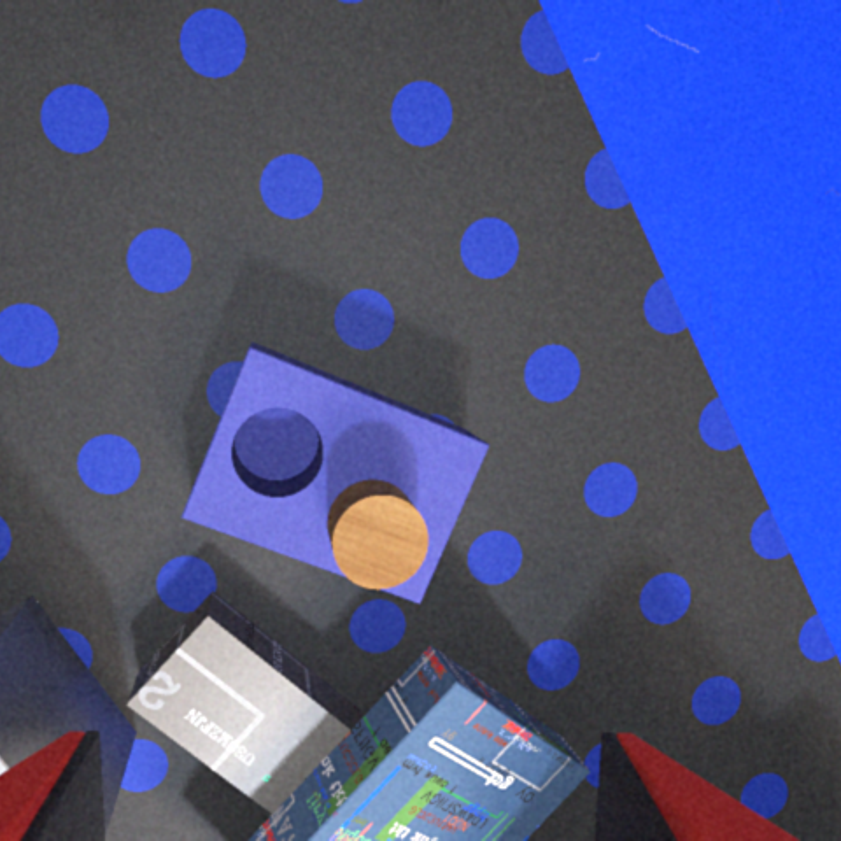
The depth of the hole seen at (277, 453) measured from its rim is 24 millimetres.
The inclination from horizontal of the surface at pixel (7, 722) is 90 degrees.
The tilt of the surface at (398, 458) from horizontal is 0 degrees.
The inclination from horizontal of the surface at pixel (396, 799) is 21 degrees.
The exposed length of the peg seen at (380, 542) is 21 millimetres.
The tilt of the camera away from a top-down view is 14 degrees.
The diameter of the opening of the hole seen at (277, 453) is 29 millimetres.
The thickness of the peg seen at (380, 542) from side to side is 29 millimetres.
